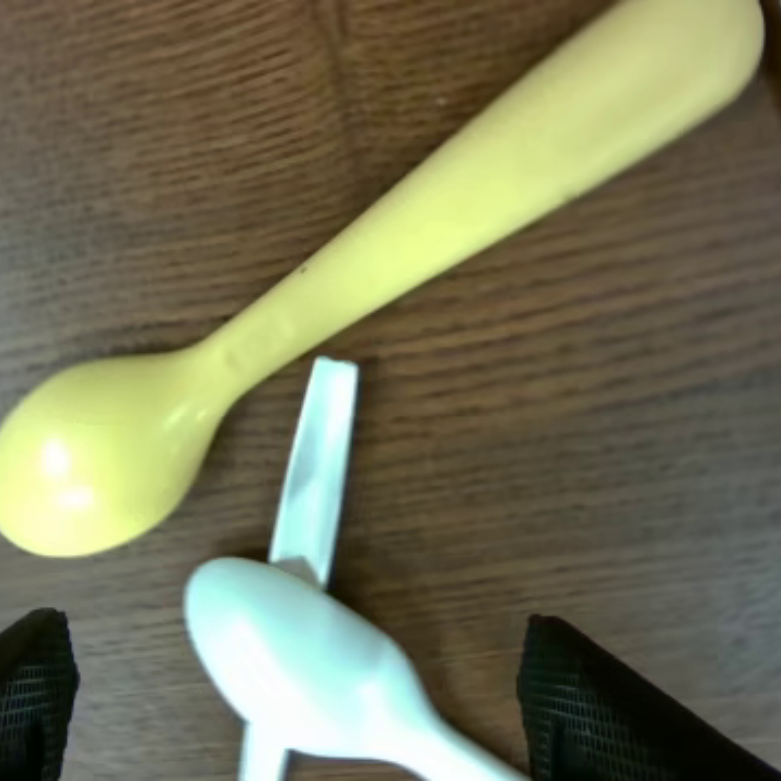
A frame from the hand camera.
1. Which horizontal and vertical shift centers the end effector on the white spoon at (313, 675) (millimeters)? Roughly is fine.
The offset is 3 millimeters to the right and 31 millimeters down.
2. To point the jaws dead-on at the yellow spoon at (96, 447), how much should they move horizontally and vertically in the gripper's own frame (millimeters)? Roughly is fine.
It needs 36 millimeters to the left and 9 millimeters up.
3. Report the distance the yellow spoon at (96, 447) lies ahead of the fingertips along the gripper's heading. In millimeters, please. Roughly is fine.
38 millimeters ahead.
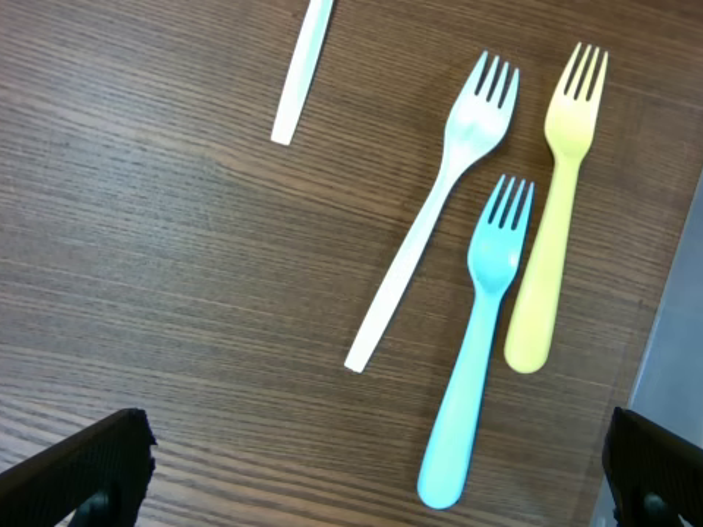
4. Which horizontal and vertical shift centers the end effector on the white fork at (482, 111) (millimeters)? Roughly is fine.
The offset is 48 millimeters to the right and 39 millimeters up.
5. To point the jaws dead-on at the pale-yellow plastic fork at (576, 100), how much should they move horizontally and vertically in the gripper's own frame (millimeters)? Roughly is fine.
It needs 98 millimeters to the right and 42 millimeters up.
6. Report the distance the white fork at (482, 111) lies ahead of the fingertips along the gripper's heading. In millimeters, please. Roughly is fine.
157 millimeters ahead.
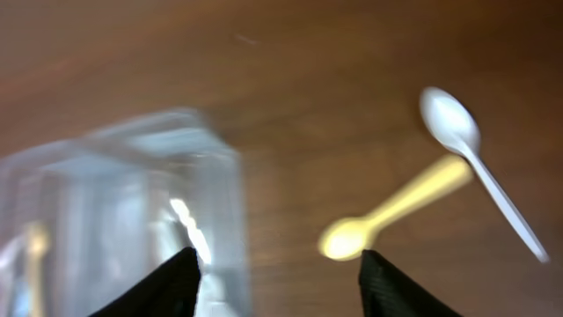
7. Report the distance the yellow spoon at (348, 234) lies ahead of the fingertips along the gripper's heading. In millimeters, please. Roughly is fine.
150 millimeters ahead.
